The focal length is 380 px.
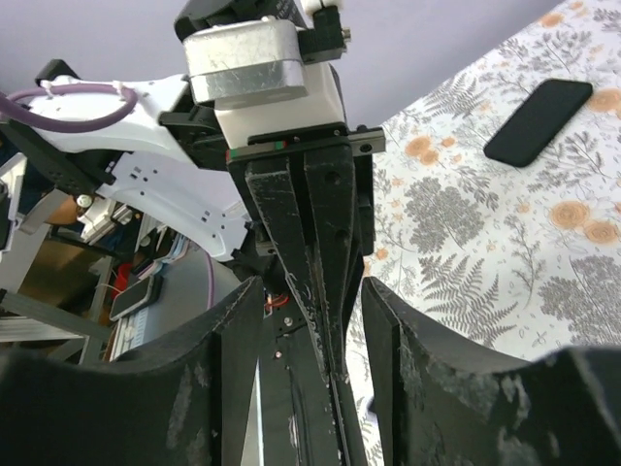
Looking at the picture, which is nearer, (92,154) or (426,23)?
(92,154)

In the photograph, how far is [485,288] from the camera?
46.7 cm

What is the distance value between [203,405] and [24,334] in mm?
2689

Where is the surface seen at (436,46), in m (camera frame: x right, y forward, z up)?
(0.232, 0.719, 0.364)

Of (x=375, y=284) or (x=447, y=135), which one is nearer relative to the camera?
(x=375, y=284)

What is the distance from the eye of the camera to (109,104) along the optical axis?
1.093 ft

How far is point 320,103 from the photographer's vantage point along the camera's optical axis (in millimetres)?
169

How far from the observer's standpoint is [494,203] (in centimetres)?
52.0

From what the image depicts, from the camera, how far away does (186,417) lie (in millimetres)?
65

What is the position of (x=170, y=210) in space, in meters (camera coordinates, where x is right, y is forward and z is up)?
(-0.188, 0.495, 0.035)

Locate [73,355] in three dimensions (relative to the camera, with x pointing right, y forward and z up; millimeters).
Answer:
(-1486, 2317, -732)

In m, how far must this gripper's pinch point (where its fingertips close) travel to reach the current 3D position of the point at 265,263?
0.448

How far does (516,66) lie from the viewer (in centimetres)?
62.6

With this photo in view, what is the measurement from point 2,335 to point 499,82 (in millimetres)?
2648

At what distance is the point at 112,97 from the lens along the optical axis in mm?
337

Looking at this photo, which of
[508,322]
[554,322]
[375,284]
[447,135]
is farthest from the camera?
[447,135]

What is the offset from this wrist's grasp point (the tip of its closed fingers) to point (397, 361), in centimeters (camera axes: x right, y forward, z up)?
(2.1, -6.1, -0.9)

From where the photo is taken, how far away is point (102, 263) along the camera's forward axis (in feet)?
9.196

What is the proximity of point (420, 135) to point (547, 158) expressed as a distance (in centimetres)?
22.4

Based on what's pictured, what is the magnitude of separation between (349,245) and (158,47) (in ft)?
2.106

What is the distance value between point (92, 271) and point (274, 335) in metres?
2.789

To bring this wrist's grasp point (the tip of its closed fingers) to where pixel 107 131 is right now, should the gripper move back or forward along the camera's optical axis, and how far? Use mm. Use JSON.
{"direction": "forward", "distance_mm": 192}

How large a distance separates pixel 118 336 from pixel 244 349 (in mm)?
973

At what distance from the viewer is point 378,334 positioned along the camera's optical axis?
11.3 cm

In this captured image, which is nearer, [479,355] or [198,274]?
[479,355]

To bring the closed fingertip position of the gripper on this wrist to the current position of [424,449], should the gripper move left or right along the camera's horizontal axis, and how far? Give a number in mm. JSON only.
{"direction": "right", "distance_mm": 23}

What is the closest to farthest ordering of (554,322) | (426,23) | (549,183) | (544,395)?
(544,395), (554,322), (549,183), (426,23)
